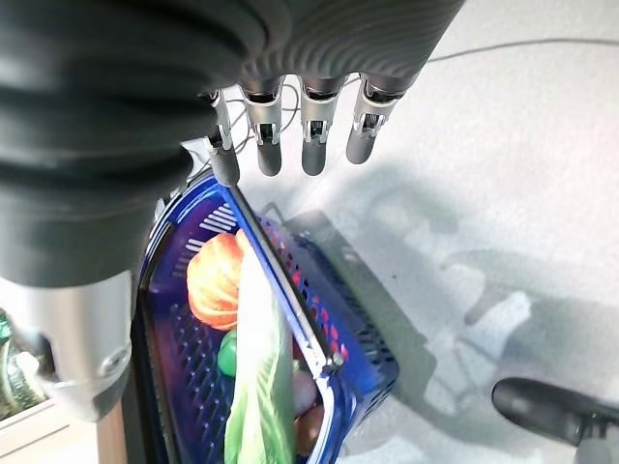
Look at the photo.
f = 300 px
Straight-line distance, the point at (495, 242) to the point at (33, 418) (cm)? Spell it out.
Seventy-four centimetres.
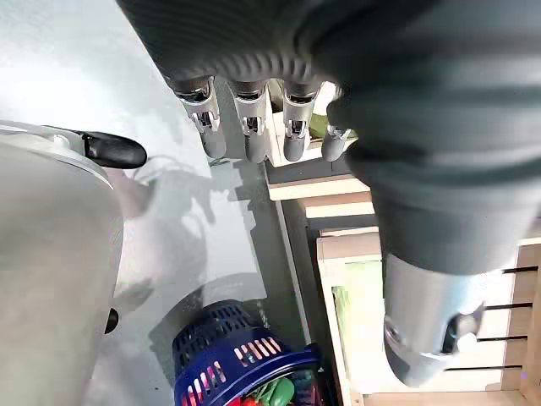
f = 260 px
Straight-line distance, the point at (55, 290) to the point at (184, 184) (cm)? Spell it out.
Fifty centimetres.
